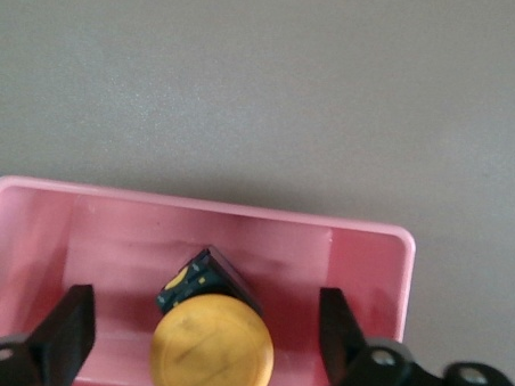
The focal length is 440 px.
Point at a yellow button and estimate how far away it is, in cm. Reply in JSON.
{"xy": [210, 345], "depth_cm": 13.4}
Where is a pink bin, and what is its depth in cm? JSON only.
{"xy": [52, 235], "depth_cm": 19.1}
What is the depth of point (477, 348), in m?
0.225
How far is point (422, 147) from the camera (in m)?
0.226
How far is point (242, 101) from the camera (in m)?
0.219
